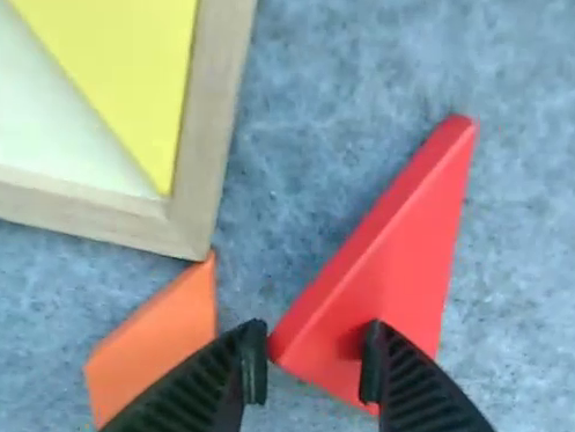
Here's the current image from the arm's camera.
- Please tell me the depth of the red triangle at (392,262) as seen from the camera. Tell me briefly.
- Somewhere near 11.4 centimetres.
- Which is the closer of the two, point (531,392) or point (236,394)? Answer in a sentence.
- Point (236,394) sits closer.
- Estimate the distance between the camera and point (323,121). Tell me briefly.
- Estimated at 11.4 centimetres.
- Work out how far the red triangle at (392,262) is from point (388,304). Tell me briefly.
- About 1.1 centimetres.
- Quick one: depth of point (389,307)? Answer in a sentence.
- I'd estimate 12.0 centimetres.
- From this vantage point, how far off is point (388,304)? Answer in a sentence.
- I'd estimate 11.9 centimetres.
- What depth would a depth sensor at the camera report for point (365,108)? Tell me briefly.
- Somewhere near 11.2 centimetres.
